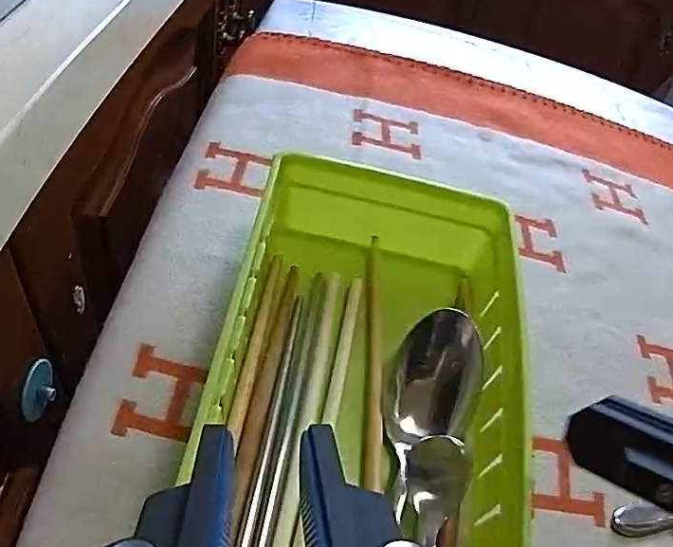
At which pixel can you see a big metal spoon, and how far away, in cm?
[436,367], 23.1 cm

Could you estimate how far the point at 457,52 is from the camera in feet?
1.613

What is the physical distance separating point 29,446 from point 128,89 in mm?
225

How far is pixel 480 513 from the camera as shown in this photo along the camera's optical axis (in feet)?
0.665

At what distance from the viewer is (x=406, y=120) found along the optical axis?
1.285ft

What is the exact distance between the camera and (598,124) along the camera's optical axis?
17.95 inches

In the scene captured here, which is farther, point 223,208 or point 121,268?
point 121,268

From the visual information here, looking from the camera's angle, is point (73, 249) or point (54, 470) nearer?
point (54, 470)

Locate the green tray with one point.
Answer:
(499, 225)

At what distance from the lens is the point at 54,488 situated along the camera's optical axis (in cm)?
19.2

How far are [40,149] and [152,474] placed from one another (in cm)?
13.4

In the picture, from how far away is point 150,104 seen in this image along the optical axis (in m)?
0.409

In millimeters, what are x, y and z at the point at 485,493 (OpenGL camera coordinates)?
(59, -82, -206)

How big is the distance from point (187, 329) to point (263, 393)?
0.158 ft

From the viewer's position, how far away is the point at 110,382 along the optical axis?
0.742 feet

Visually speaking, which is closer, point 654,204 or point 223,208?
point 223,208

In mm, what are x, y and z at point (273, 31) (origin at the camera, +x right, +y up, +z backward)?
(-48, 203, -458)

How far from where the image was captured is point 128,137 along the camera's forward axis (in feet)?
1.245
